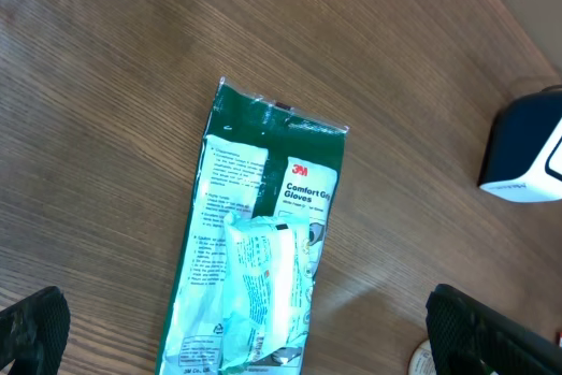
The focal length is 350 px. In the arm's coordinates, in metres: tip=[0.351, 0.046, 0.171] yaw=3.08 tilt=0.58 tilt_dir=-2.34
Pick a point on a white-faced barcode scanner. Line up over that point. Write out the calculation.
White-faced barcode scanner: at (539, 149)
Spot straight below the gripper: (151, 220)
Offset right in the picture ≈ 0.379 m
Offset up in the picture ≈ 0.064 m
Picture right, in the arm's axes = (cos(yaw), sin(yaw)) = (cos(3.08), sin(3.08)) = (-0.998, 0.062)
Picture up, in the arm's axes = (-sin(yaw), cos(yaw)) = (-0.062, -0.998)
Move = offset right × picture right + offset up × picture up = 0.379 × (-0.998, 0.062) + 0.064 × (-0.062, -0.998) = (-0.382, -0.040) m
Target = tip + move = (0.351, 0.046) + (-0.382, -0.040) = (-0.031, 0.006) m
Length of the move = √((-0.382)² + (-0.040)²) = 0.384 m
Lined up already (within 0.02 m)? 0.384 ≥ 0.02, so no
